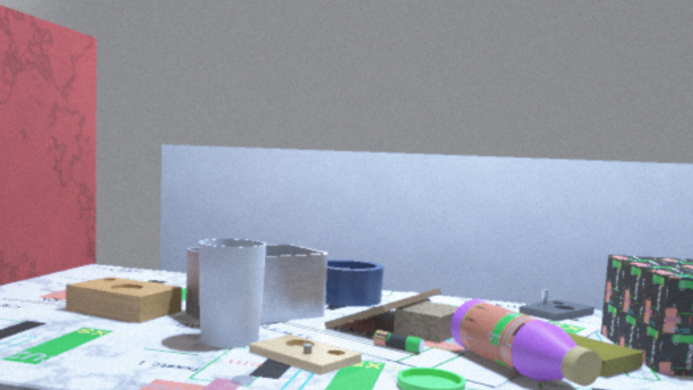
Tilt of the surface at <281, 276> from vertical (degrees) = 0
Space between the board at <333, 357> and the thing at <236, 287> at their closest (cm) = 1.4
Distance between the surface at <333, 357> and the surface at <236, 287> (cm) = 11.6
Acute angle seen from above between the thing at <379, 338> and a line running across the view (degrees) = 29
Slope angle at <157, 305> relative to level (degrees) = 90
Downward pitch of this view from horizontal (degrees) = 2
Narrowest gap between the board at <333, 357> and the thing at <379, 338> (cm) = 5.2
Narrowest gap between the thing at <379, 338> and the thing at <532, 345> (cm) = 3.1
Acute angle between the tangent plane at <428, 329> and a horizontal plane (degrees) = 90
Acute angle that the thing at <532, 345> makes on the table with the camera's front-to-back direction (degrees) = 26
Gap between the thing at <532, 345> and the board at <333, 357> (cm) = 10.6
